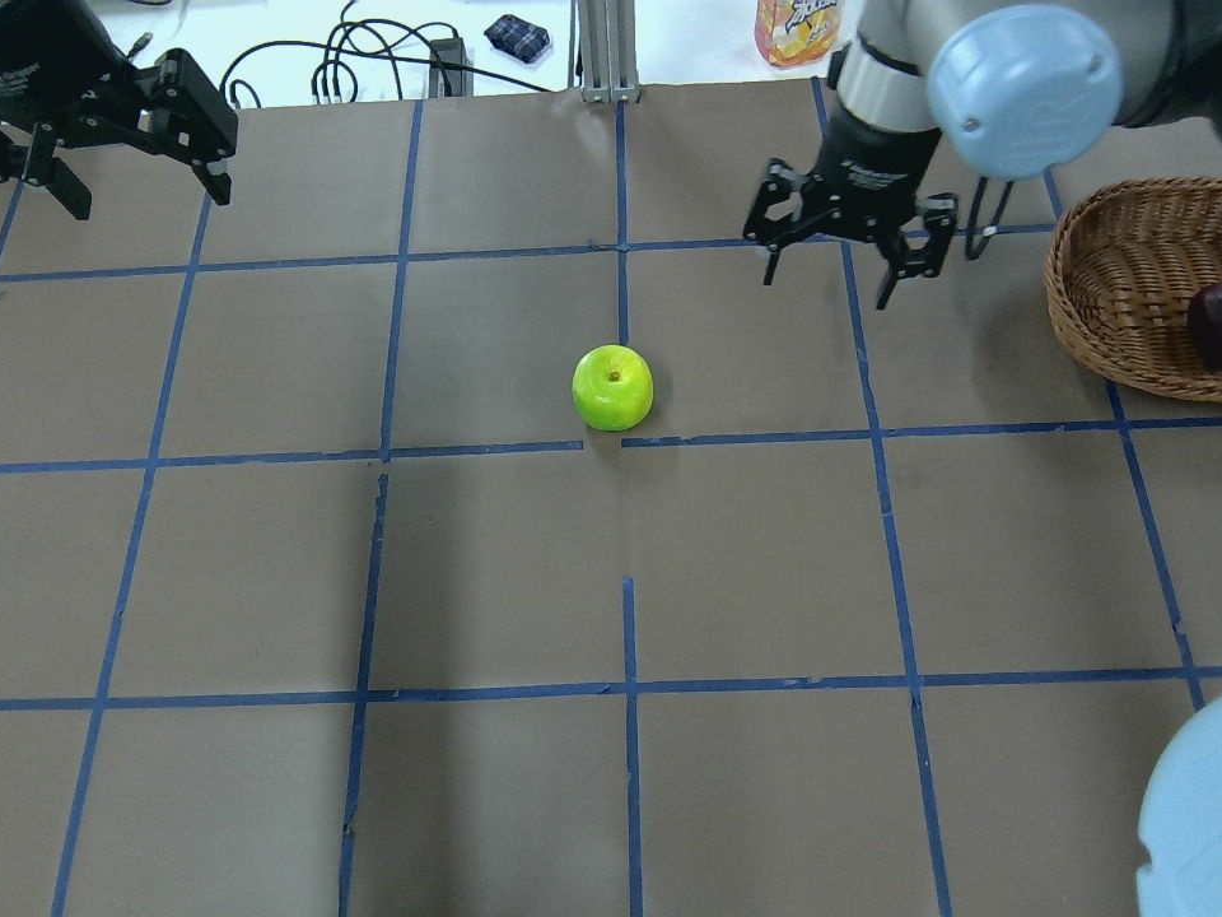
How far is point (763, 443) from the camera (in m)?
0.87
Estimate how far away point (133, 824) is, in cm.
76.6
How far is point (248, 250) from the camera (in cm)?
100.9
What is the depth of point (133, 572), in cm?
86.1
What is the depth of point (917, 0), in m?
0.46
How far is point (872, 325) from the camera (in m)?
0.93
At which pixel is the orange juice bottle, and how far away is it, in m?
(788, 33), 1.152 m
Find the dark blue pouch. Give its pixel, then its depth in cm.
(525, 41), 121.0 cm
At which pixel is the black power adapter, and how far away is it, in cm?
(451, 65), 117.9 cm
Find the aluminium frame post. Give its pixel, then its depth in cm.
(609, 68), 102.3 cm
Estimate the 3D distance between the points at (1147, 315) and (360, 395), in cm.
80.6
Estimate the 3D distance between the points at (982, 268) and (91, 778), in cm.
99.1
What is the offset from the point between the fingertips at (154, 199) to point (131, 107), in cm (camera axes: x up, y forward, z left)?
2.6, -8.5, -3.0
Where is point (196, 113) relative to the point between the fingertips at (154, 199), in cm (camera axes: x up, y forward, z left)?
2.4, -7.9, -6.4
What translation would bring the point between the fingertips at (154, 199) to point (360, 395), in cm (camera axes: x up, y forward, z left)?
-10.2, 35.0, -3.6
